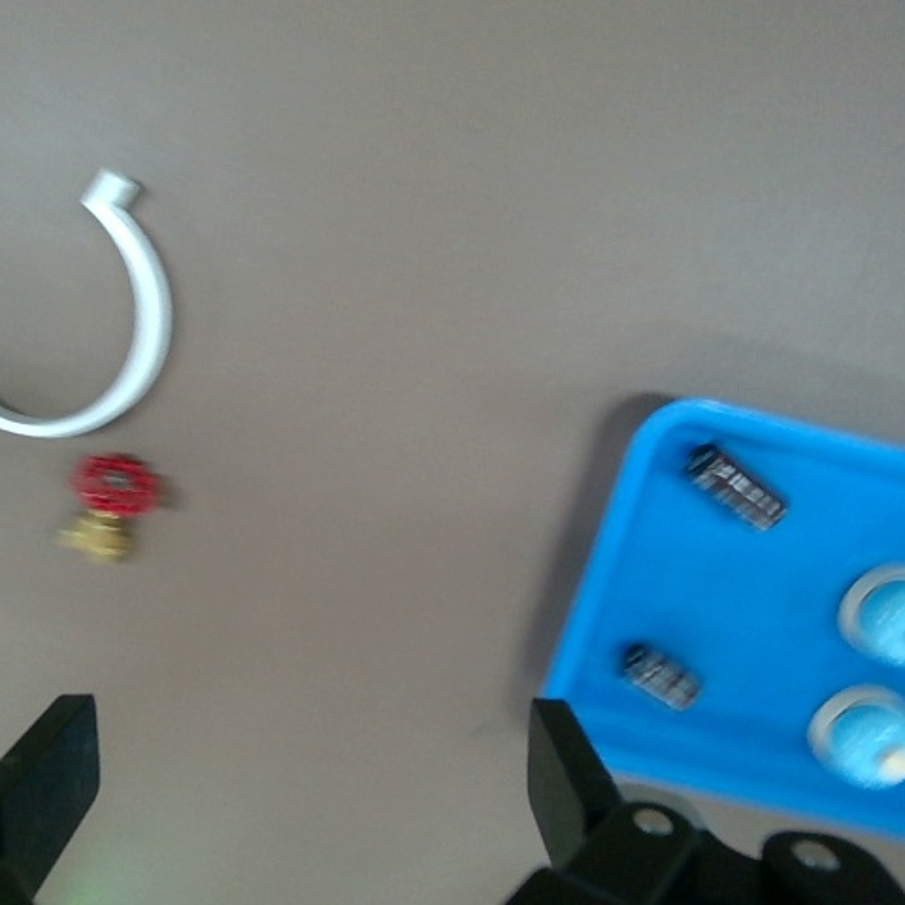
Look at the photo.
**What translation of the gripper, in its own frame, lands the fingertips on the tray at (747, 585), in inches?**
It's 11.0 inches right, 2.1 inches down and 13.3 inches forward in the gripper's frame.

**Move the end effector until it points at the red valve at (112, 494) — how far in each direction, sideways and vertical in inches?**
It needs 5.8 inches left and 0.5 inches up.

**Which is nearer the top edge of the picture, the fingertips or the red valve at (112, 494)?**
The red valve at (112, 494) is closer to the top edge than the fingertips.

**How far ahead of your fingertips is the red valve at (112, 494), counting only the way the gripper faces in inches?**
The red valve at (112, 494) is 12.1 inches ahead.

